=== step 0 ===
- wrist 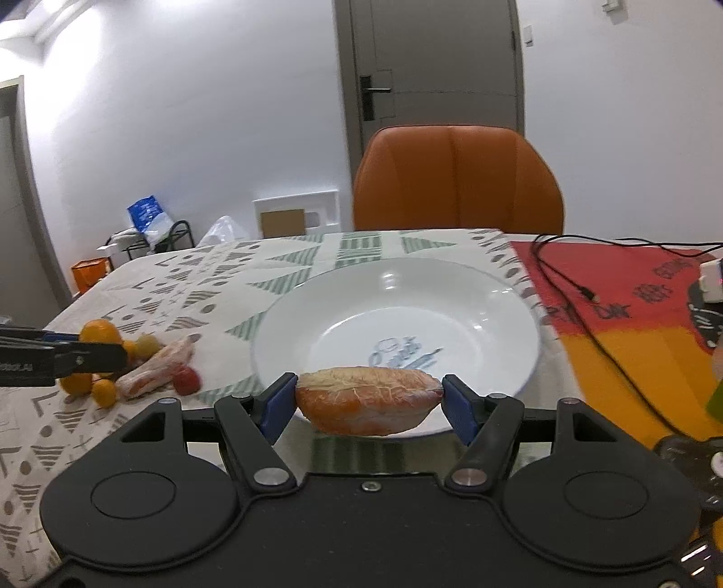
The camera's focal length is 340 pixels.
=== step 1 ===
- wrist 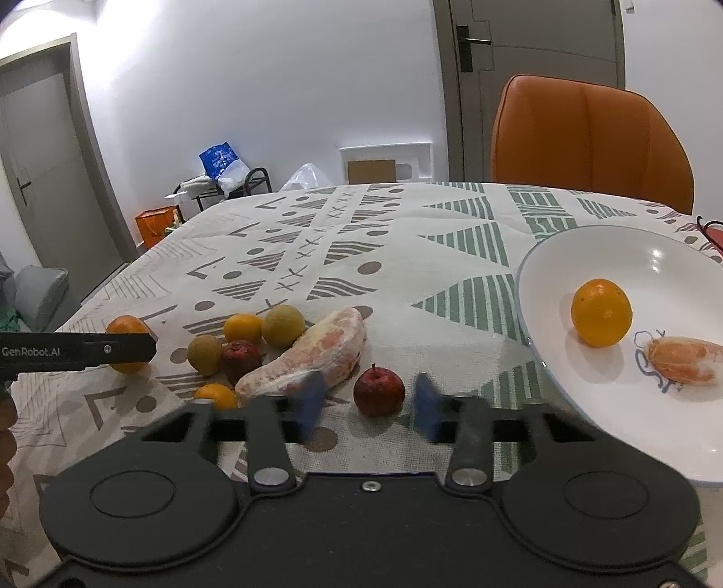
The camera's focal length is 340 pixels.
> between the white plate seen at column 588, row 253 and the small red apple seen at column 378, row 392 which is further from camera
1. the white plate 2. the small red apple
1. the white plate
